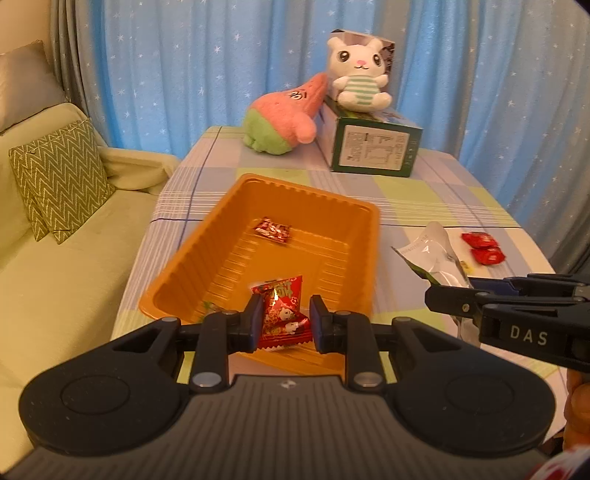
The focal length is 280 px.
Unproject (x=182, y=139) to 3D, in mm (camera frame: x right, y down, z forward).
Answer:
(-456, -405, 1084)

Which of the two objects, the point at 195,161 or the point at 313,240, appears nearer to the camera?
the point at 313,240

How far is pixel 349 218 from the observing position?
40.2cm

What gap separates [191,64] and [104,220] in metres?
0.68

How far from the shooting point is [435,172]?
658 millimetres

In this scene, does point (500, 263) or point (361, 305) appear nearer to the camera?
point (361, 305)

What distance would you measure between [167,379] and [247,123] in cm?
62.3

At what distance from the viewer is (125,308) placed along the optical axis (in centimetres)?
29.3

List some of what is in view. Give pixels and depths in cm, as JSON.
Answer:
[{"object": "red snack packet", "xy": [282, 313], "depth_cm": 14.5}, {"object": "orange tray", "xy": [206, 254], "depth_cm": 32.3}, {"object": "small red candy", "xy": [273, 230], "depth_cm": 40.3}]

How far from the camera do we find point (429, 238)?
0.651 ft

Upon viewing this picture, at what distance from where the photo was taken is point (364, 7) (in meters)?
0.62

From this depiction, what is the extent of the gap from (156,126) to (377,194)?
1.02 meters

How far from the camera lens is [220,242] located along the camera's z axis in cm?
35.3

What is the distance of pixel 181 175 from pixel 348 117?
1.175ft

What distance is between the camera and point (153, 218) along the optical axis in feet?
1.38

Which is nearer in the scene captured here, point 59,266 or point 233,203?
point 233,203

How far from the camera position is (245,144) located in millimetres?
655

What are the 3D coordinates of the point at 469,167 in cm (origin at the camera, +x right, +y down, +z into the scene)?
(72.1, -26.0, 88.8)
